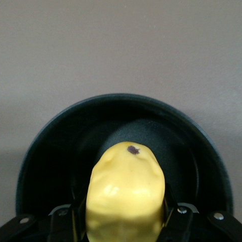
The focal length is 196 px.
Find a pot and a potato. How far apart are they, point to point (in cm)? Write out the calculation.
Pot: at (43, 166), depth ≈ 17.6 cm
Potato: at (125, 194), depth ≈ 11.5 cm
Offset across the image ≈ 7.9 cm
Depth offset = 17.6 − 11.5 = 6.1 cm
Distance = √(offset across the image² + depth offset²) = √(7.9² + 6.1²) = 10.0 cm
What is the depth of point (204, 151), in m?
0.153
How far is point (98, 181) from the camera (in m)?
0.123
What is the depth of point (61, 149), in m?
0.195
